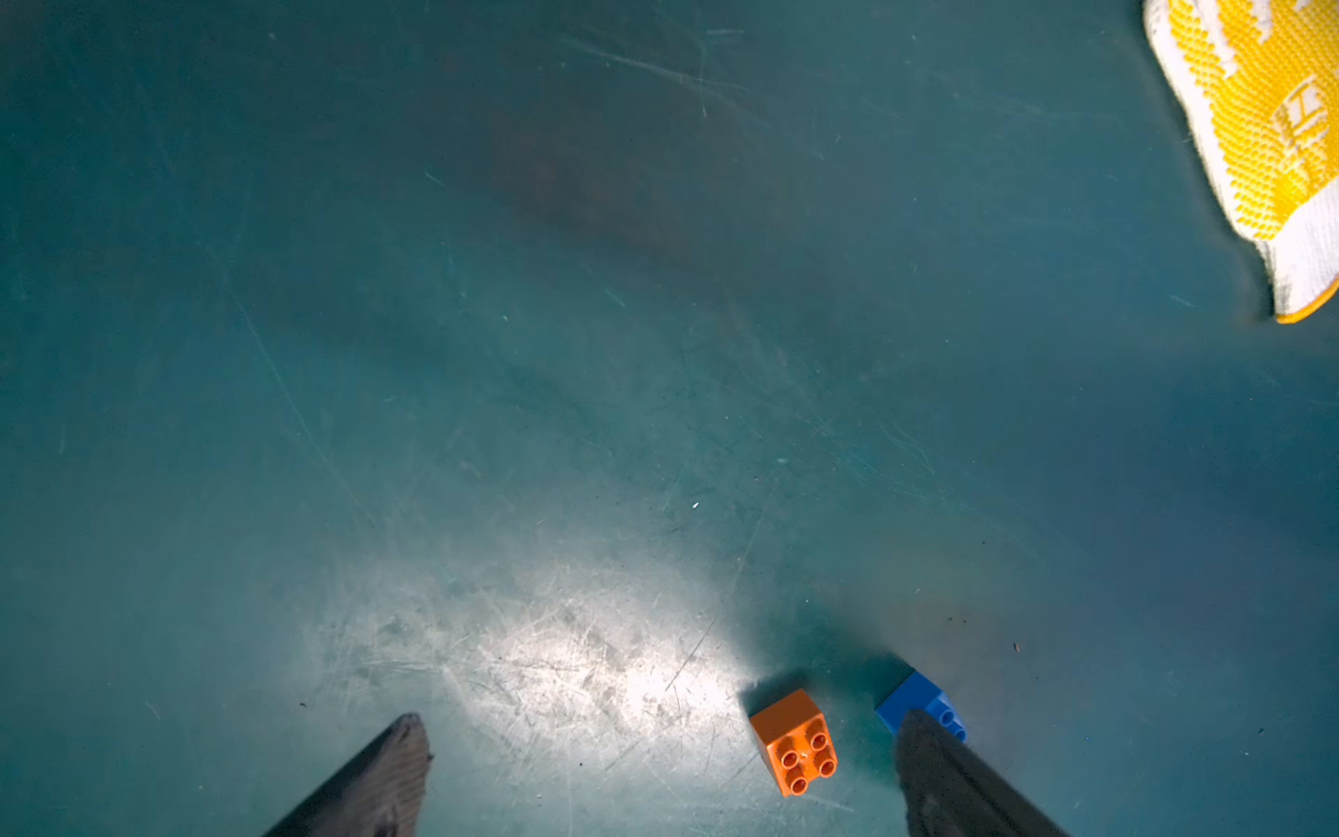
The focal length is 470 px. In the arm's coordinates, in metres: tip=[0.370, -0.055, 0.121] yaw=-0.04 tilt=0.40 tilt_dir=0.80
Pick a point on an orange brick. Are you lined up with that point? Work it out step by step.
Orange brick: pixel (796, 743)
Going straight down, the gripper lands at: (594, 521)
Error right in the image ≈ 0.090 m
Error up in the image ≈ -0.106 m
Image right, in the arm's axes = (cos(yaw), sin(yaw)) = (cos(-0.04), sin(-0.04)) = (0.999, -0.040)
Image up, in the arm's axes = (-sin(yaw), cos(yaw)) = (0.040, 0.999)
Move = error right × image right + error up × image up = 0.090 × (0.999, -0.040) + (-0.106) × (0.040, 0.999) = (0.086, -0.109) m
New position = tip + move = (0.370, -0.055) + (0.086, -0.109) = (0.456, -0.164) m
Length of the move = √(0.086² + (-0.109)²) = 0.139 m
Lined up (within 0.02 m)? 0.139 ≥ 0.02, so no
